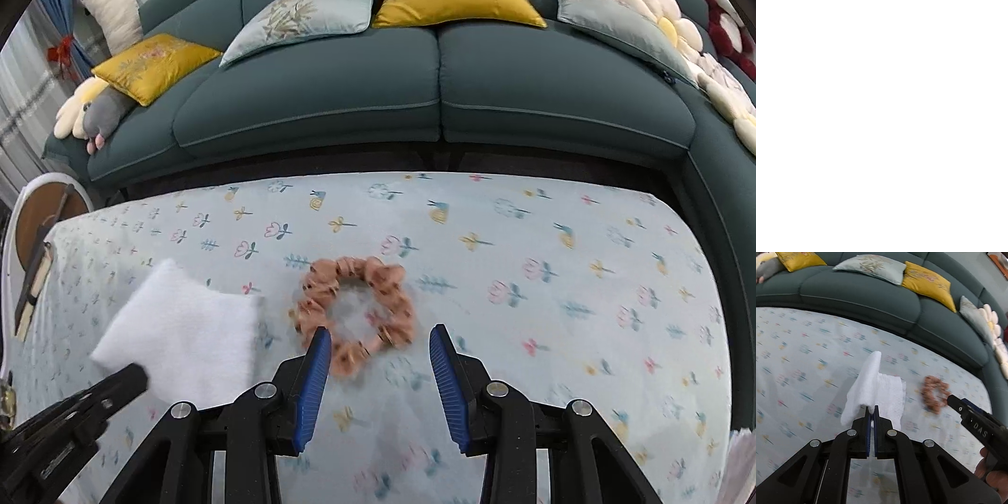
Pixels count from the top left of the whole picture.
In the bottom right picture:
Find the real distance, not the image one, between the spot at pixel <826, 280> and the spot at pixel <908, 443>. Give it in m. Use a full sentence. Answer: The distance separating the spot at pixel <826, 280> and the spot at pixel <908, 443> is roughly 0.746 m.
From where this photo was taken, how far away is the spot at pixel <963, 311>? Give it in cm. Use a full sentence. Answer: The distance between the lens and the spot at pixel <963, 311> is 64.1 cm.
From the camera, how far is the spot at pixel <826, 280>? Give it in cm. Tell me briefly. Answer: The depth of the spot at pixel <826, 280> is 43.8 cm.
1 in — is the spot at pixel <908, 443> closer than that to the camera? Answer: no
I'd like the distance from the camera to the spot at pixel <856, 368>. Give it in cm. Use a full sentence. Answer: The z-distance from the camera to the spot at pixel <856, 368> is 19.6 cm.
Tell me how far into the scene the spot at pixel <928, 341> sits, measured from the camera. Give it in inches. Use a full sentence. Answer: From where the picture was taken, the spot at pixel <928, 341> is about 25.8 in away.
